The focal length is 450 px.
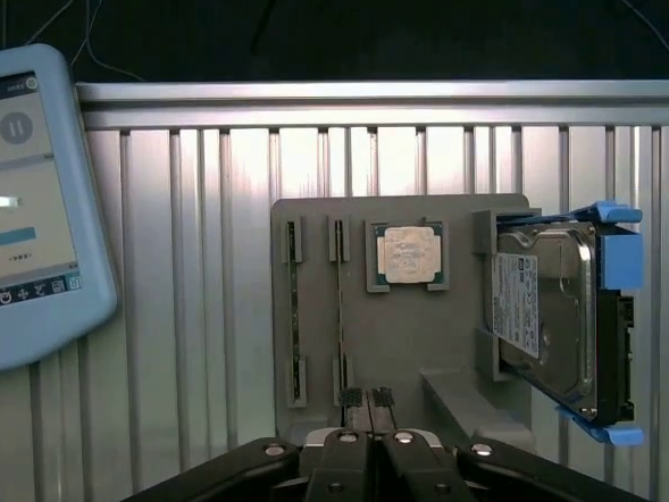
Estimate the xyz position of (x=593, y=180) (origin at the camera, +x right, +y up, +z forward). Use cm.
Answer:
(21.7, 5.9, 36.8)

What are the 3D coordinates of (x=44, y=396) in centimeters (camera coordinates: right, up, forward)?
(-23.5, -11.9, 36.3)

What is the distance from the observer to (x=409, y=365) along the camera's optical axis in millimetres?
360

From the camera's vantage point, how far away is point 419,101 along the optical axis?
1.196 feet

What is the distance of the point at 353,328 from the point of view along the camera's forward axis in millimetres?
358

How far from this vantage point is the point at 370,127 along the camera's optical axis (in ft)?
1.201

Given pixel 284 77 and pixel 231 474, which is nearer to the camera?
pixel 231 474

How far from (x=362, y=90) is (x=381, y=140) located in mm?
43

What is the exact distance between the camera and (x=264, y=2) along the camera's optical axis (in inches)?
45.22

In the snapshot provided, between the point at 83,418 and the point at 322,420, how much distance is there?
0.195 m

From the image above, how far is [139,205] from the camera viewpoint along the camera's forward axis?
0.361 m

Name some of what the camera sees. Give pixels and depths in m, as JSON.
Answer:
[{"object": "holder", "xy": [433, 336], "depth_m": 0.359}, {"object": "square silver processor", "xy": [409, 254], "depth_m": 0.345}, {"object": "hard drive", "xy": [558, 325], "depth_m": 0.240}, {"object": "blue-framed tablet", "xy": [24, 200], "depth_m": 0.329}]

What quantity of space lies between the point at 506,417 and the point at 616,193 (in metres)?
0.229

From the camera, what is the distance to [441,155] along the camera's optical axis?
0.365 meters

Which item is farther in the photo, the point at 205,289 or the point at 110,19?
the point at 110,19

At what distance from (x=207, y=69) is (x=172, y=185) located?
2.995ft

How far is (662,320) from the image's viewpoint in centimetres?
37.2
